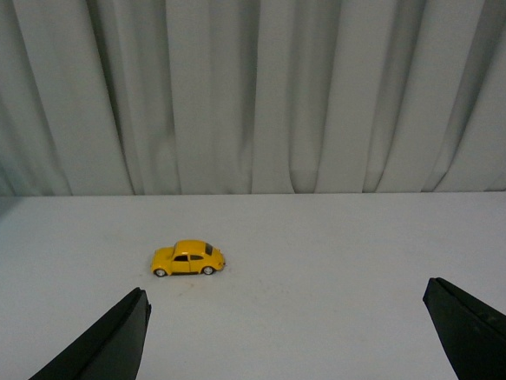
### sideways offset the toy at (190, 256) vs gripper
left 0.078 m

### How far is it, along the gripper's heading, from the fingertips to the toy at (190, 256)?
about 0.281 m

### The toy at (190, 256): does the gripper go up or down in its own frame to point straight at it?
down

